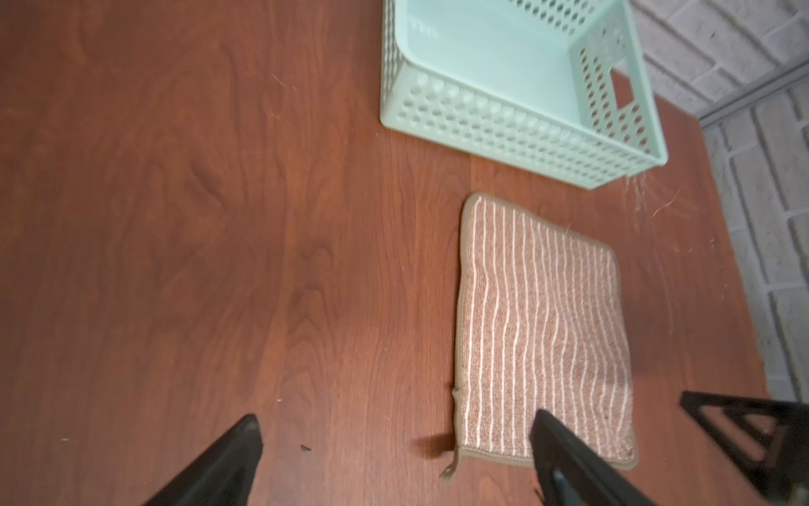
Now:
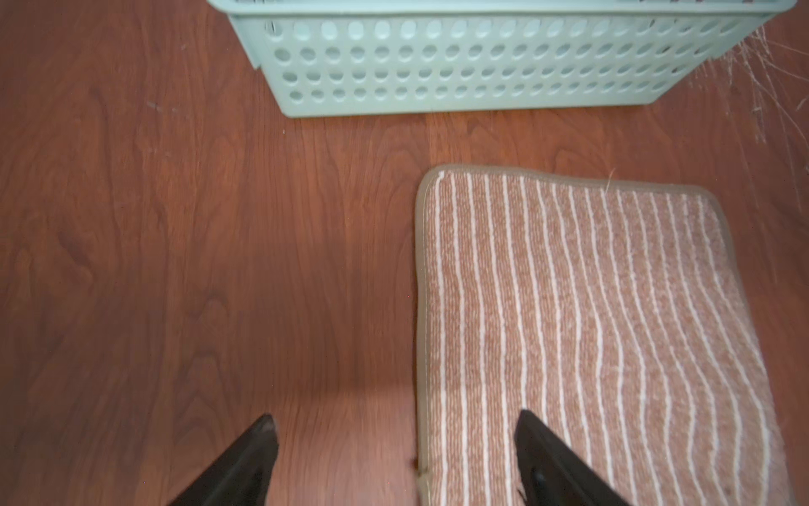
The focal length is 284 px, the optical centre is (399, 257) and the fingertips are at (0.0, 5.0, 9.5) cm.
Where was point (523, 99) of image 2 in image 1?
[530, 165]
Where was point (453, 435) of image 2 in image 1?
[474, 369]
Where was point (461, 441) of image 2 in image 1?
[478, 374]
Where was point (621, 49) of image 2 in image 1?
[581, 152]
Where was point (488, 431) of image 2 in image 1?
[493, 369]
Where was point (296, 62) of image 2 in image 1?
[419, 98]
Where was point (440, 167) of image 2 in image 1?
[478, 193]
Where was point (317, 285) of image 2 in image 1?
[395, 254]
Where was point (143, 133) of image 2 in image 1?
[268, 100]
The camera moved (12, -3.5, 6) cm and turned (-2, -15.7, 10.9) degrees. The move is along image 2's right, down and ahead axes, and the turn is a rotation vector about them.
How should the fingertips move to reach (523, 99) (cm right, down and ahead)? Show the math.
In image 1: (530, 165)
Lens distortion: small
With the camera's turn undone = (530, 165) rotated by (2, 15.7, -10.9) degrees = (617, 100)
Shift in x = 617 - 523 = 94 px
Pixels from centre = 617 - 399 = 218 px
Depth = (focal length × move right - pixels from centre × move ahead) / shift = (284 × 12 - 218 × 6) / 94 = (3408 - 1308) / 94 = 2100 / 94 = 22.3 cm
Right of the camera ≈ 9.8 cm
Down from the camera ≈ -11.7 cm
From the fingertips = (right, down, depth) - fingertips = (9.8, -11.7, 22.3) - (0.0, 5.0, 9.5) = (9.8, -16.7, 12.8) cm
Is that point where the fingertips would close? no
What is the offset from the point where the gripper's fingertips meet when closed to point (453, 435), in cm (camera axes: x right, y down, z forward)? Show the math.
In image 1: (474, 369)
Lens distortion: small
With the camera's turn undone = (474, 369) rotated by (2, 15.7, -10.9) degrees = (587, 346)
Shift in x = 587 - 453 = 134 px
Pixels from centre = 587 - 399 = 188 px
Depth = (focal length × move right - pixels from centre × move ahead) / shift = (284 × 12 - 188 × 6) / 134 = (3408 - 1128) / 134 = 2280 / 134 = 17.0 cm
Right of the camera ≈ 3.3 cm
Down from the camera ≈ 10.0 cm
From the fingertips = (right, down, depth) - fingertips = (3.3, 10.0, 17.0) - (0.0, 5.0, 9.5) = (3.3, 5.0, 7.5) cm
Is that point where the fingertips would close? no
